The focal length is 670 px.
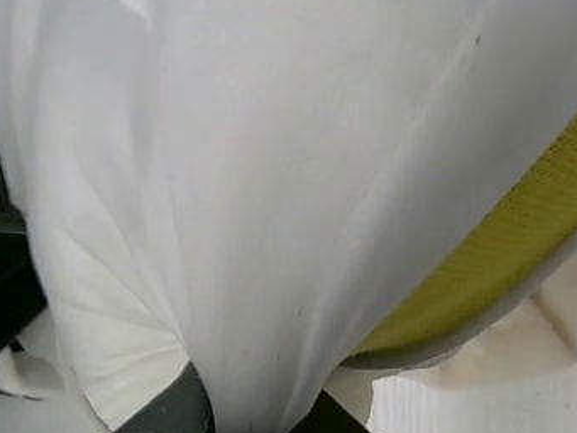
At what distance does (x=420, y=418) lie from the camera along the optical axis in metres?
0.285

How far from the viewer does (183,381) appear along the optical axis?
4.14 inches

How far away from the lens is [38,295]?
269mm

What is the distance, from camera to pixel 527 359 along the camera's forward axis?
0.837 ft

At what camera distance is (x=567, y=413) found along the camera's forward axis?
9.68 inches

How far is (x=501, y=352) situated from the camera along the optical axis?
261 mm

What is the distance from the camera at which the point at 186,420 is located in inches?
3.50

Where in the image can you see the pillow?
(232, 87)
